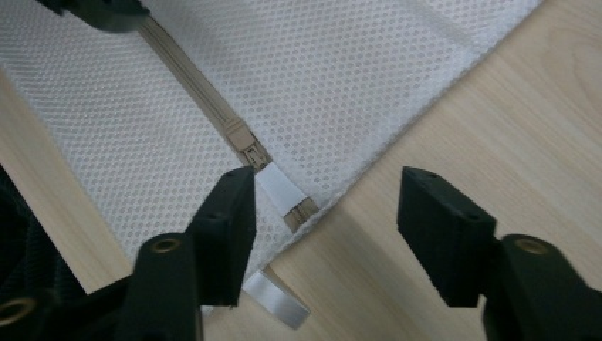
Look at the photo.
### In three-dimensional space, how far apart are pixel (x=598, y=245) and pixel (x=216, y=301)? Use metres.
0.158

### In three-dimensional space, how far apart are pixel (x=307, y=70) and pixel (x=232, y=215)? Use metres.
0.108

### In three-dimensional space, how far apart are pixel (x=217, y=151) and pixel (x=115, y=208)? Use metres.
0.060

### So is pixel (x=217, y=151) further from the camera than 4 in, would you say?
yes

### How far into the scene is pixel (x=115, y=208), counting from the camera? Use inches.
6.1

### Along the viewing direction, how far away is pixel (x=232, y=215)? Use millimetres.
71

